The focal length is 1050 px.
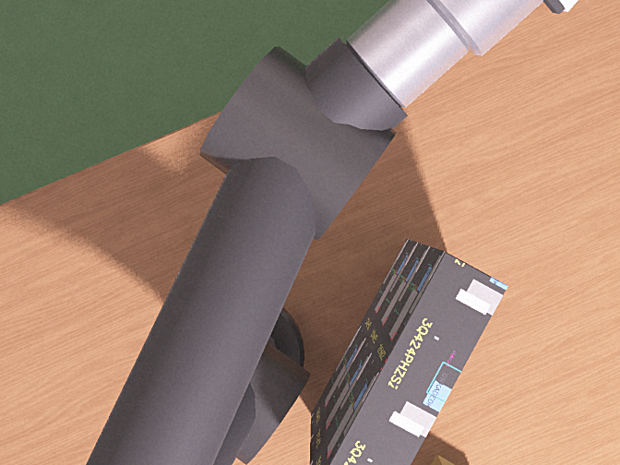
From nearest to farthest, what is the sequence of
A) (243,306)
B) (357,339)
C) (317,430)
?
(243,306), (317,430), (357,339)

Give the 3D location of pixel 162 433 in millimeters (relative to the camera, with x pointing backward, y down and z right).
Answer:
(-634, 121, -88)

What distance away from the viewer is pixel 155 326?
0.672m

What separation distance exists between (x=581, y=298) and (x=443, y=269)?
1.219 ft

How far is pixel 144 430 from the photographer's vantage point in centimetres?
63.3

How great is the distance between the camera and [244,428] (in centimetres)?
81.0

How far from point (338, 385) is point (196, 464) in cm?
33.8

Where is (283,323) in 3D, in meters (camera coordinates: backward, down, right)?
(-1.035, 0.090, -0.026)

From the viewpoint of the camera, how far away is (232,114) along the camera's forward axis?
0.689m

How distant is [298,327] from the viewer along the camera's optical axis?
1064 mm

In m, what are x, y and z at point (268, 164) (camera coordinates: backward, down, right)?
(-0.691, -0.045, -0.028)

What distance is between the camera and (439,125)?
3.492 feet

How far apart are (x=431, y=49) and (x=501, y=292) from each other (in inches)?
7.18

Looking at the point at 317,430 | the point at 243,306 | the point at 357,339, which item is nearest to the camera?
the point at 243,306

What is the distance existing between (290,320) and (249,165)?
367mm

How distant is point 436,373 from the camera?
748 millimetres

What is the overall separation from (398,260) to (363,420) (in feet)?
1.006

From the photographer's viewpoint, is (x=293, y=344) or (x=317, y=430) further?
(x=293, y=344)

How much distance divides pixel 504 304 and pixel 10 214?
509mm

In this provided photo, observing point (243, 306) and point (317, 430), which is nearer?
point (243, 306)

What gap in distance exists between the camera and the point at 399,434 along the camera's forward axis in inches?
29.51

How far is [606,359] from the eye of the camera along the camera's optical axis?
106.9cm

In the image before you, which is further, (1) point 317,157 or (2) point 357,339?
(2) point 357,339
